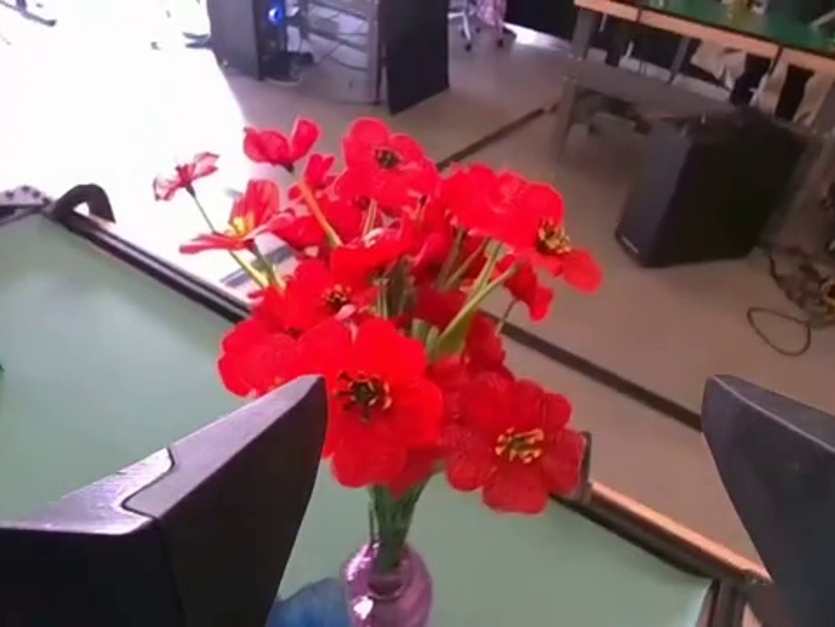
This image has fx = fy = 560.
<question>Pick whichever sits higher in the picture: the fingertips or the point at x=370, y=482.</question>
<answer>the fingertips</answer>
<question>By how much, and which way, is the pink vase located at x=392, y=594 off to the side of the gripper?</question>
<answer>59 mm to the left</answer>
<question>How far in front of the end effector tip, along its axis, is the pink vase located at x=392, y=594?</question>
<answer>149 mm</answer>
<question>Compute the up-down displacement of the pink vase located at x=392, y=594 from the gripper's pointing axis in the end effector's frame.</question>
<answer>214 mm down</answer>
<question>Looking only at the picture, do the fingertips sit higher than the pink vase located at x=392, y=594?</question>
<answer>yes</answer>
